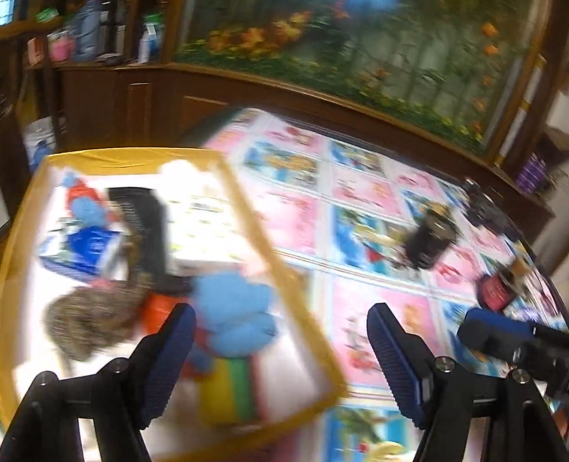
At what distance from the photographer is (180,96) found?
125.5 cm

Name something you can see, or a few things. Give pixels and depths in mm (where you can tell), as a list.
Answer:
- yellow-rimmed tray (20, 243)
- black pouch (144, 215): 233 mm
- light blue cloth (237, 312): 171 mm

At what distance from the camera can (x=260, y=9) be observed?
1029 mm

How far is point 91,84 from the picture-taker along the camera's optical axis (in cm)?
106.0

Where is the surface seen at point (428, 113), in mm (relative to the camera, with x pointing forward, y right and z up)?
(1257, 756, 614)

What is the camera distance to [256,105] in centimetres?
126.4

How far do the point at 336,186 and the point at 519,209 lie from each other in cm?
148.2

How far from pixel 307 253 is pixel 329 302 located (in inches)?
2.75

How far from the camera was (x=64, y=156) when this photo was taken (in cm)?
25.1

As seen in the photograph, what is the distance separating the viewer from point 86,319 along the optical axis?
13.4 centimetres

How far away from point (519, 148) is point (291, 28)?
1.47 m

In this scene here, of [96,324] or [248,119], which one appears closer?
[96,324]

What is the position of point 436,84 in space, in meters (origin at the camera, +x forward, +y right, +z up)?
(1.175, 0.787, 0.756)

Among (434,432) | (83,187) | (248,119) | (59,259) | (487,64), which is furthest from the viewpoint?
(487,64)

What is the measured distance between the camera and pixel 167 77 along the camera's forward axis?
119.1cm

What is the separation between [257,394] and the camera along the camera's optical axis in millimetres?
167

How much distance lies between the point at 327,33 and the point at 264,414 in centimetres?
140.8

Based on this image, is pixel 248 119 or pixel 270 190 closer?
pixel 270 190
